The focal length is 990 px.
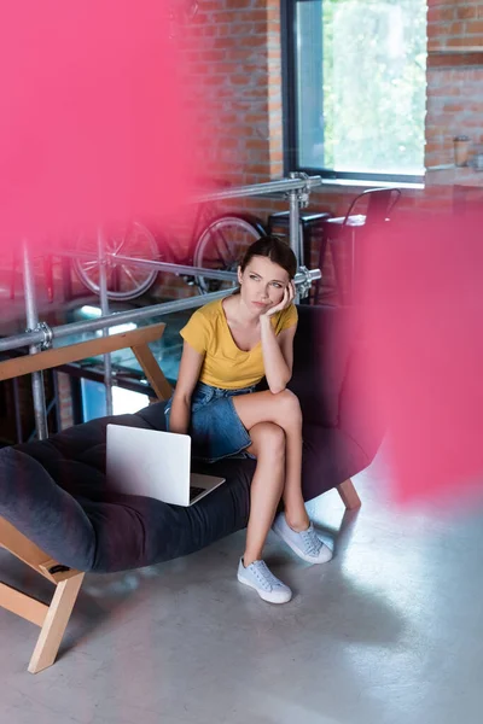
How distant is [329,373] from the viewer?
3031mm

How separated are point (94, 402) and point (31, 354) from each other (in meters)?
4.03

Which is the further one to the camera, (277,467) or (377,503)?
(377,503)

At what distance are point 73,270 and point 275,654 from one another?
4.89m

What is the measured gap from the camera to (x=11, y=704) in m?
2.05

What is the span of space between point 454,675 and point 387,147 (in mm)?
4169

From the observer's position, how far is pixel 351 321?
2980mm

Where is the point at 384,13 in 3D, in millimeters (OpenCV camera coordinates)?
(820, -1995, 5668)

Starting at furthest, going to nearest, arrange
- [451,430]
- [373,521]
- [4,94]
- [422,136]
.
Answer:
[4,94] → [422,136] → [451,430] → [373,521]

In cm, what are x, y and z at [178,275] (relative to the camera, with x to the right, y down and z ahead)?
(-42, -57, 649)

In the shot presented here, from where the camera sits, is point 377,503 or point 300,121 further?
point 300,121

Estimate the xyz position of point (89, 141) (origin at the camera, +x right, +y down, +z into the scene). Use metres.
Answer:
(-1.08, -1.57, 7.05)

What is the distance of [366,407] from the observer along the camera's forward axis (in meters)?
2.96

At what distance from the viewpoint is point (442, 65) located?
17.5 feet

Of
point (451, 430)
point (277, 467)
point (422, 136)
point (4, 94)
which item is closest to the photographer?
point (277, 467)

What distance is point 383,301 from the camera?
5.69m

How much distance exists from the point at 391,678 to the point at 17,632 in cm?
88

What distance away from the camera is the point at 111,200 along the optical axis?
272 inches

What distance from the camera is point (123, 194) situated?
22.7 ft

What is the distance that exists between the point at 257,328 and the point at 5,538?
862 millimetres

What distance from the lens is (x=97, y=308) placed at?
6.21 meters

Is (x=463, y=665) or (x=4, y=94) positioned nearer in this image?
(x=463, y=665)

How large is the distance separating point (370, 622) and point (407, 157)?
3.86 meters
